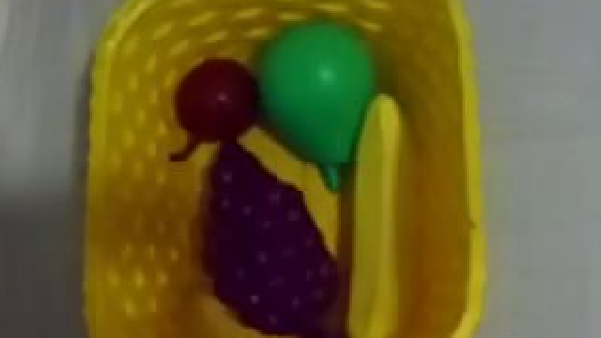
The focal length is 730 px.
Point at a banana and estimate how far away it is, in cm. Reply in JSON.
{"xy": [375, 233], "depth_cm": 37.8}
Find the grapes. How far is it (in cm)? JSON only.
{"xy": [268, 250], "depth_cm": 39.0}
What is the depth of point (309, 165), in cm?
44.1
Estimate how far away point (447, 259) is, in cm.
35.0
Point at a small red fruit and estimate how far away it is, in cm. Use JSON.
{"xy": [217, 97], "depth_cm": 42.6}
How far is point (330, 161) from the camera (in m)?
0.427
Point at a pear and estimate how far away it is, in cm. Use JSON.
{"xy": [317, 84], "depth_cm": 40.2}
